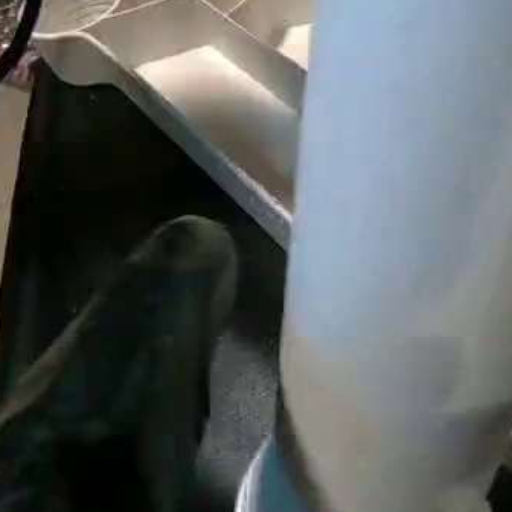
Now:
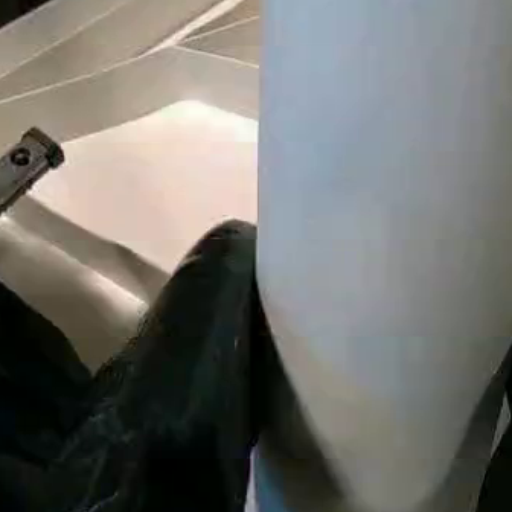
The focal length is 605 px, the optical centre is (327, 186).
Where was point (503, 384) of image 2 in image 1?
on the gripper
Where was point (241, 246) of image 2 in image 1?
on the gripper
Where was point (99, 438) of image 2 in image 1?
on the gripper
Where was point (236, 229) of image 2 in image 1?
on the gripper
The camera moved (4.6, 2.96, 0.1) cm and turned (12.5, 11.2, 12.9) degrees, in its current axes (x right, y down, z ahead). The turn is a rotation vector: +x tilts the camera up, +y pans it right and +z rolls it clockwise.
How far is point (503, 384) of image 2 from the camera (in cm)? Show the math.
In image 1: it moves with the camera, so can't triangulate
Depth ≈ 8.9 cm
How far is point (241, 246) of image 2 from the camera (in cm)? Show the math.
In image 1: it moves with the camera, so can't triangulate
Depth ≈ 8.8 cm
